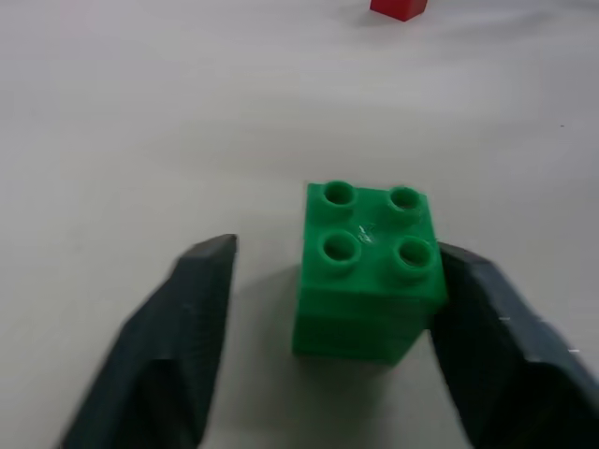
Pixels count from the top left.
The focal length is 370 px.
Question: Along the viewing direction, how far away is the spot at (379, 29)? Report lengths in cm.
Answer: ~25.5 cm.

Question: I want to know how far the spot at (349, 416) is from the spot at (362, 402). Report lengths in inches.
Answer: ~0.2 in.

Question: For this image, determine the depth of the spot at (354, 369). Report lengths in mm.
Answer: ~100 mm.

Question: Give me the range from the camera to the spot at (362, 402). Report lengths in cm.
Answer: ~9.4 cm.

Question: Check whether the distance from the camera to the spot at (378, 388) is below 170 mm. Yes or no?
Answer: Yes.

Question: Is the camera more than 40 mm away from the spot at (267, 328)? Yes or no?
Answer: Yes.

